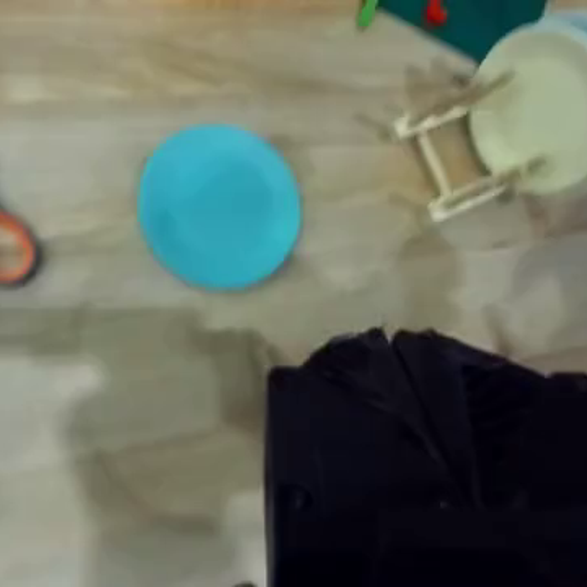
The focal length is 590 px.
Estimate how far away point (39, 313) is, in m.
0.375
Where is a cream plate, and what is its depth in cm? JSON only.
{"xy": [545, 116], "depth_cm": 41.8}
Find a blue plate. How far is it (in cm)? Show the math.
Position in the image: (219, 201)
Opposite edges: (220, 126), (220, 289)
Span in the image = 289 - 126 = 163 px
Real span ≈ 11.6 cm
Depth = focal length * real span / span in the image = 590 * 11.6 / 163 = 42.0 cm
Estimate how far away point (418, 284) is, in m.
0.454
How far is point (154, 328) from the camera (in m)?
0.393
